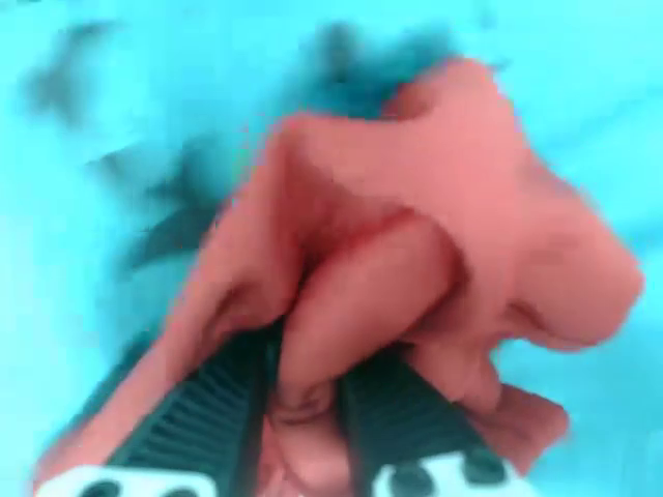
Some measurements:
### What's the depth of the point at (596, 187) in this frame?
157 millimeters

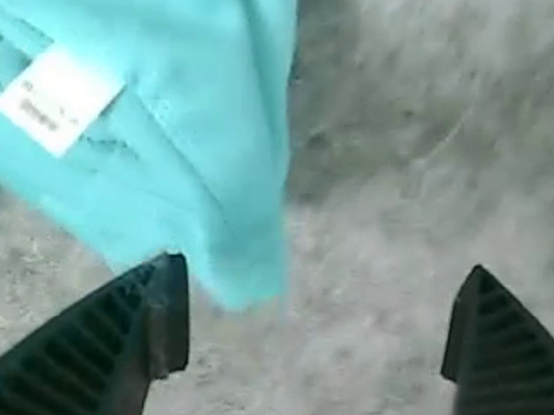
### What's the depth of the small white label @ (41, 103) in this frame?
144 millimeters

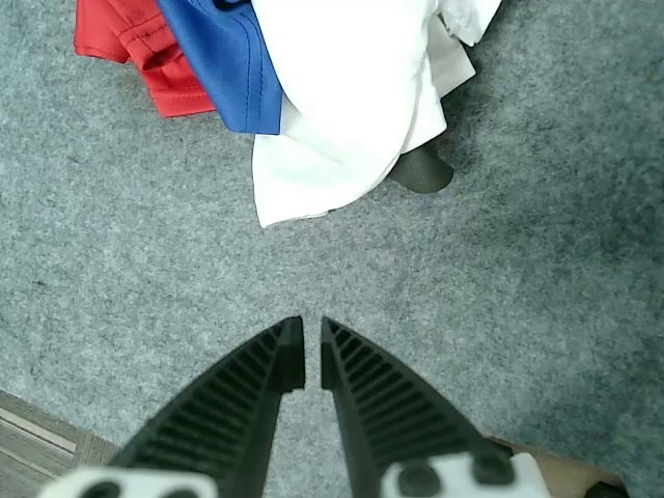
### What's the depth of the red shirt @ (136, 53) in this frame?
230 millimeters

